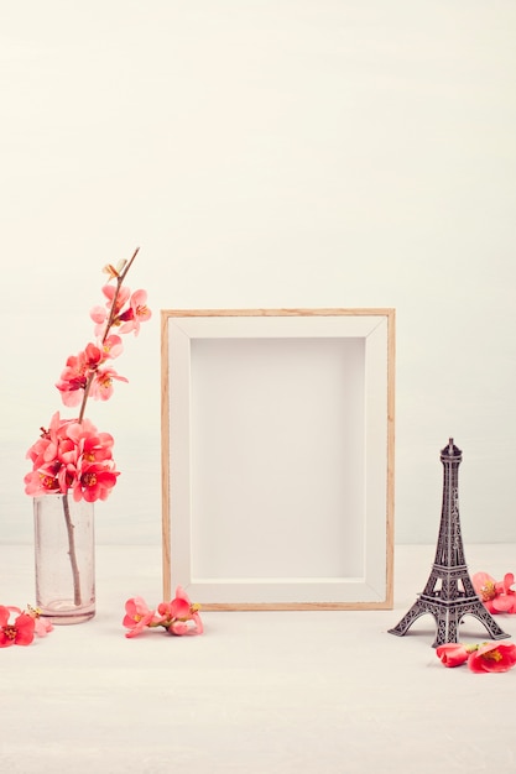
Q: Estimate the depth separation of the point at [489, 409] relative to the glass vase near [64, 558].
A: 296 millimeters
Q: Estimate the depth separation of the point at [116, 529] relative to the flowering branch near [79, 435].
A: 330 millimeters
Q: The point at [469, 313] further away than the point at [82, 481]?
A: Yep
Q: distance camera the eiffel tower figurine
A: 1101 millimeters
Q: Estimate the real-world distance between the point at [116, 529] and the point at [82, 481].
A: 335 millimeters
